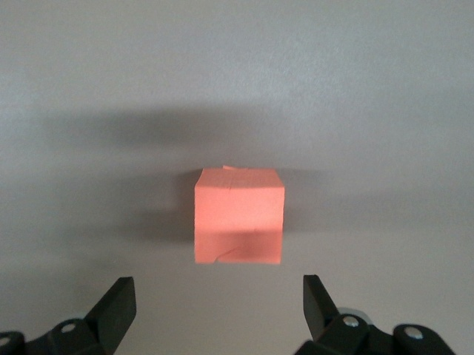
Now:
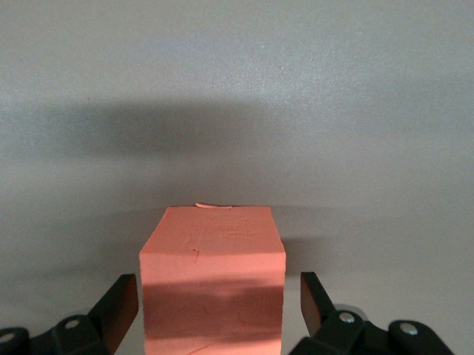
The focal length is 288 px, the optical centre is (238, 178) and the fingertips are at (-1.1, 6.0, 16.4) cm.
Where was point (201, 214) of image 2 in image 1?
[227, 171]
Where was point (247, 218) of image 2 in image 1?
[259, 173]
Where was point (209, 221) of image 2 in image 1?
[234, 175]
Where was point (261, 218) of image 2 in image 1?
[269, 173]
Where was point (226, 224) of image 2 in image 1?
[245, 176]
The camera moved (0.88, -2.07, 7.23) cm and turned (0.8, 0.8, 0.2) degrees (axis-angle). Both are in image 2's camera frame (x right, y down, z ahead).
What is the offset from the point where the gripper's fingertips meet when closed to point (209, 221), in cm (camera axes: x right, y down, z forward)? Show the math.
Match in image 1: (234, 175)
Lens distortion: small
Corrected for the turn = (234, 175) rotated by (-0.8, -0.8, -0.2) degrees = (230, 179)
Parallax in y = 179 − 221 = -42 px
Pixels from centre = 179 − 178 = 1 px
Depth = (focal length × move down − pixels from centre × move ahead) / parallax = (288 × (-2.07) − 1 × 7.23) / (-42) = (-596.16 − 7.23) / (-42) = -603.39 / (-42) = 14.4 cm
Right of the camera = (x − centre x) × depth / focal length = (209 − 238) × 14.4 / 288 = -1.5 cm
Down from the camera = (y − centre y) × depth / focal length = (221 − 178) × 14.4 / 288 = 2.2 cm
From the fingertips = (right, down, depth) − fingertips = (-1.5, 2.2, 14.4) − (-1.1, 6.0, 16.4) = (-0.4, -3.8, -2.0) cm
Between the fingers? no
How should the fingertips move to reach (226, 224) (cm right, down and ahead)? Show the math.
Match in image 1: (245, 176)
Lens distortion: small
Corrected for the turn = (245, 176) rotated by (-0.8, -0.8, -0.2) degrees = (241, 180)
Parallax in y = 180 − 224 = -44 px
Pixels from centre = 180 − 178 = 2 px
Depth = (focal length × move down − pixels from centre × move ahead) / parallax = (288 × (-2.07) − 2 × 7.23) / (-44) = (-596.16 − 14.46) / (-44) = -610.62 / (-44) = 13.9 cm
Right of the camera = (x − centre x) × depth / focal length = (226 − 238) × 13.9 / 288 = -0.6 cm
Down from the camera = (y − centre y) × depth / focal length = (224 − 178) × 13.9 / 288 = 2.2 cm
From the fingertips = (right, down, depth) − fingertips = (-0.6, 2.2, 13.9) − (-1.1, 6.0, 16.4) = (0.5, -3.8, -2.5) cm
Between the fingers? no
